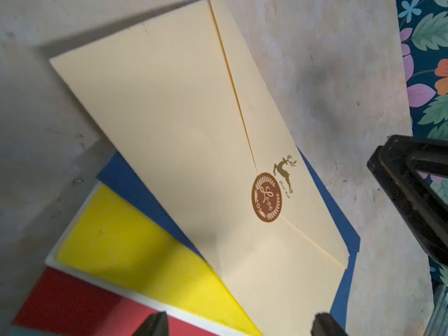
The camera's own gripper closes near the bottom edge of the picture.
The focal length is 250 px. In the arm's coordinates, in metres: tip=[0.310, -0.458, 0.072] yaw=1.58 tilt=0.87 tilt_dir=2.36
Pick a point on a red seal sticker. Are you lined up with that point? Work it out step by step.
Red seal sticker: pixel (266, 196)
Going straight down, the gripper lands at: (184, 292)
Gap right in the picture ≈ 0.060 m
Gap up in the picture ≈ 0.051 m
Picture right, in the arm's axes = (cos(yaw), sin(yaw)) = (cos(1.58), sin(1.58)) = (-0.009, 1.000)
Picture up, in the arm's axes = (-sin(yaw), cos(yaw)) = (-1.000, -0.009)
Move = gap right × picture right + gap up × picture up = 0.060 × (-0.009, 1.000) + 0.051 × (-1.000, -0.009) = (-0.052, 0.060) m
Target = tip + move = (0.310, -0.458) + (-0.052, 0.060) = (0.258, -0.398) m
Length of the move = √((-0.052)² + 0.060²) = 0.079 m
Lined up (within 0.02 m)? 0.079 ≥ 0.02, so no
